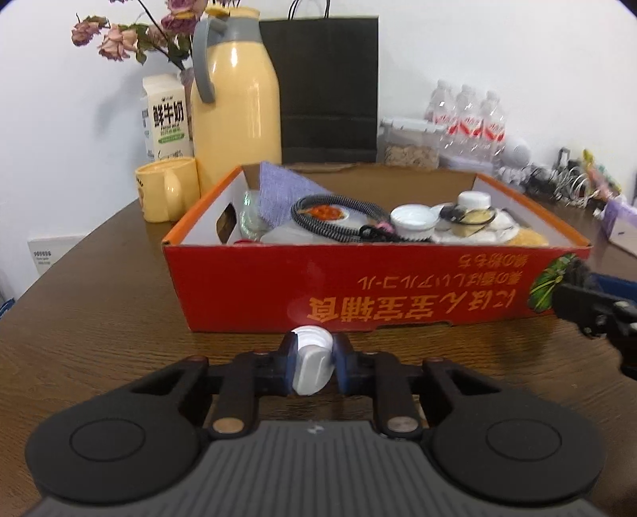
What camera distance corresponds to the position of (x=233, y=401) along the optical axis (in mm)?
68

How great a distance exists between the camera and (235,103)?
35.5cm

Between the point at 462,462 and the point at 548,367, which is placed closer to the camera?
the point at 462,462

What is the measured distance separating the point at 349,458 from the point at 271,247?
126 mm

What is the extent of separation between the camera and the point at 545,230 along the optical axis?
9.11 inches

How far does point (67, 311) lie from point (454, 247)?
0.331 meters

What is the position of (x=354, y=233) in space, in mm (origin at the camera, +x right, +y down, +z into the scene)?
(28, -24, 220)

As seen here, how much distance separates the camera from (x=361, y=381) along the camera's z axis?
9.3 cm

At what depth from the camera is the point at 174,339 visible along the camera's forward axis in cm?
19.5

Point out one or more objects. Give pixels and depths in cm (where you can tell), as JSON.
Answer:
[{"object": "desk", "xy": [99, 318], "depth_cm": 20.7}, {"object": "yellow flask", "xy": [235, 103], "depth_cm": 35.6}, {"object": "red box", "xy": [358, 294], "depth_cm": 18.1}, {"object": "braided cord", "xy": [339, 219]}, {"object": "grey cloth", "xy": [282, 191], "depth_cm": 28.6}]

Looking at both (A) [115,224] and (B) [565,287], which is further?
(A) [115,224]

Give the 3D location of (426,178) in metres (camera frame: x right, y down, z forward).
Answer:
(0.149, -0.118, 0.369)

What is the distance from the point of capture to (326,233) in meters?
0.220

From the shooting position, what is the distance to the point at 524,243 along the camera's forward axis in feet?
0.659

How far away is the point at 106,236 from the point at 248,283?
0.326m

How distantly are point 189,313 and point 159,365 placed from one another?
0.141 ft

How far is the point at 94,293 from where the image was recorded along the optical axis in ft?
0.781

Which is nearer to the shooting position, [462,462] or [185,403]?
[462,462]
